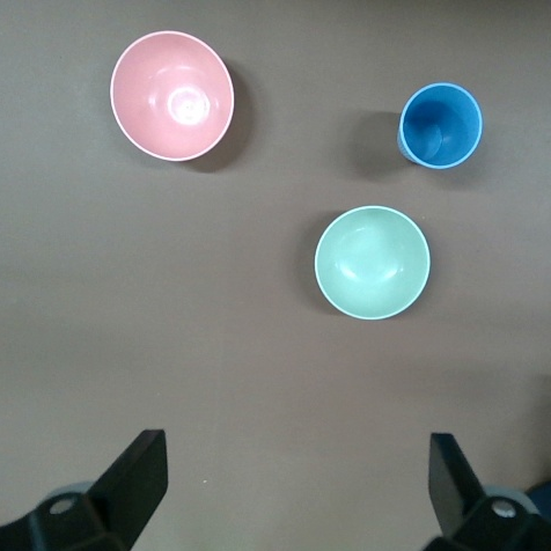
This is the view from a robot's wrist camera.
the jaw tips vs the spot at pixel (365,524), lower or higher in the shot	higher
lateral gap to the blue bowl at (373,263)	7 centimetres to the right
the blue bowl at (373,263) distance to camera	57 centimetres
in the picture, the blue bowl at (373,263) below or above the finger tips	above
